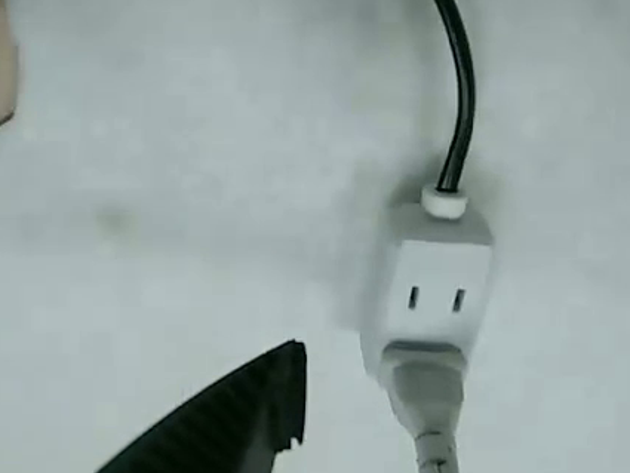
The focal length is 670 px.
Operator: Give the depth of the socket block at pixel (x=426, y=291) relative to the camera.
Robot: That's 18.9 cm.
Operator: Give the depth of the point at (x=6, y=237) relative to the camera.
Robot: That's 18.5 cm.
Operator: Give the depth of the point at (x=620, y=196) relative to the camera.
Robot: That's 20.8 cm.
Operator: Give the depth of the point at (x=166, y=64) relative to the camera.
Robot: That's 16.9 cm.
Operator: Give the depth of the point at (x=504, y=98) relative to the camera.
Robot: That's 18.6 cm.
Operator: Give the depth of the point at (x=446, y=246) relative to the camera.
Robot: That's 18.4 cm.
